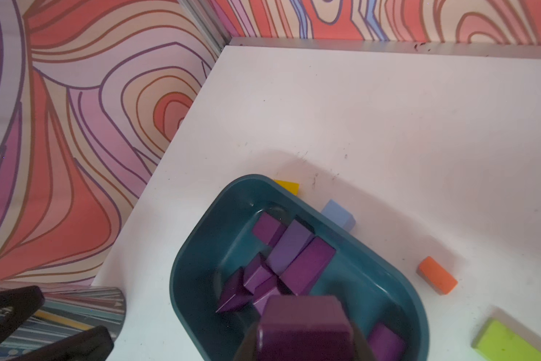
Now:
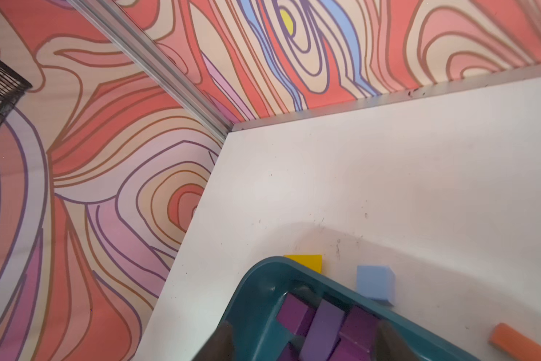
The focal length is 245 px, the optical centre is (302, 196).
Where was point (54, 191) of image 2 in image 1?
[32, 64]
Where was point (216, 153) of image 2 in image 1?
[210, 66]
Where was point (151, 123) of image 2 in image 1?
[142, 13]
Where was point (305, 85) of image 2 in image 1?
[315, 11]
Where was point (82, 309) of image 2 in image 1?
[63, 192]
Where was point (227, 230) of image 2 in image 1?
[213, 146]
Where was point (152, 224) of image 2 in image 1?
[137, 125]
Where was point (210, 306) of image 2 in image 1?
[190, 211]
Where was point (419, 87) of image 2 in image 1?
[427, 42]
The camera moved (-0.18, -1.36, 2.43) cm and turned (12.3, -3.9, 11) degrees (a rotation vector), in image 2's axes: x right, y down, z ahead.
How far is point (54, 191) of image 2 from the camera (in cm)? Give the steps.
Same point in image 1: (32, 64)
Lens distortion: small, but non-square pixels can throw off triangulation
Estimated depth ≈ 36.0 cm
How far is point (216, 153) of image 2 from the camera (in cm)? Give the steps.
Same point in image 1: (210, 66)
Lens distortion: small, but non-square pixels can throw off triangulation
Estimated depth ≈ 59.0 cm
